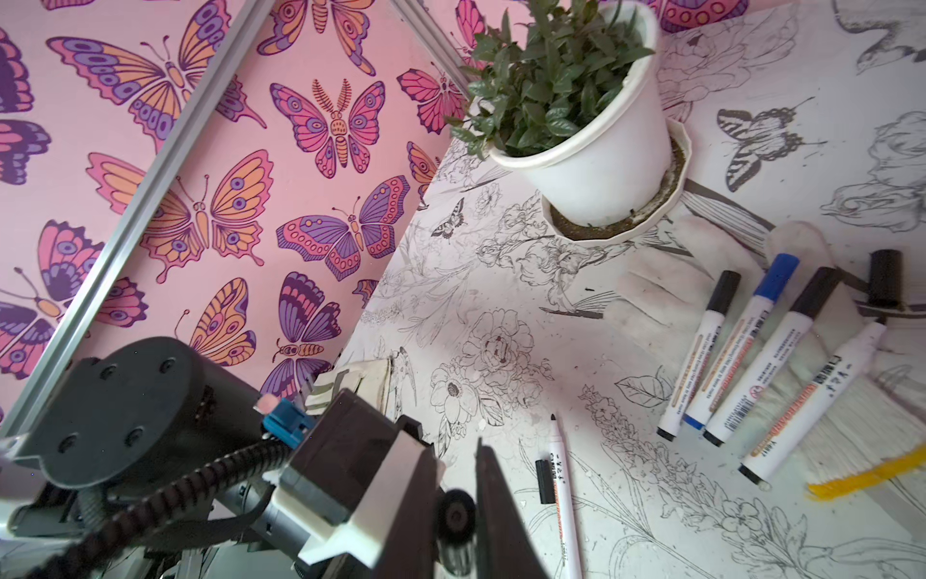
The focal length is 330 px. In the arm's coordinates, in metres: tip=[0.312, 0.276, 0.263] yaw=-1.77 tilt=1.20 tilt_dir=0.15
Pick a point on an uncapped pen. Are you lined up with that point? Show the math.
Uncapped pen: at (812, 406)
Going straight down, the gripper lands at: (673, 507)
Gap right in the picture ≈ 0.100 m
Gap up in the picture ≈ 0.049 m
Picture right, in the arm's axes = (cos(yaw), sin(yaw)) = (cos(-1.77), sin(-1.77)) = (-0.198, -0.980)
Picture up, in the arm's axes = (-sin(yaw), cos(yaw)) = (0.980, -0.198)
Move = gap right × picture right + gap up × picture up = 0.100 × (-0.198, -0.980) + 0.049 × (0.980, -0.198) = (0.028, -0.108) m
Goal = tip + move = (0.312, 0.276) + (0.028, -0.108) = (0.340, 0.168) m
Length of the move = √(0.028² + (-0.108)²) = 0.112 m
Lined up (within 0.02 m)? 0.112 ≥ 0.02, so no
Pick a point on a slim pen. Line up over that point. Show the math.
Slim pen: at (563, 492)
Going straight down, the gripper lands at: (673, 507)
Gap right in the picture ≈ -0.083 m
Gap up in the picture ≈ 0.012 m
Picture right, in the arm's axes = (cos(yaw), sin(yaw)) = (cos(-1.77), sin(-1.77)) = (-0.198, -0.980)
Picture up, in the arm's axes = (-sin(yaw), cos(yaw)) = (0.980, -0.198)
Move = gap right × picture right + gap up × picture up = -0.083 × (-0.198, -0.980) + 0.012 × (0.980, -0.198) = (0.028, 0.079) m
Goal = tip + move = (0.312, 0.276) + (0.028, 0.079) = (0.340, 0.355) m
Length of the move = √(0.028² + 0.079²) = 0.084 m
Lined up to begin with (within 0.02 m)? 0.084 ≥ 0.02, so no
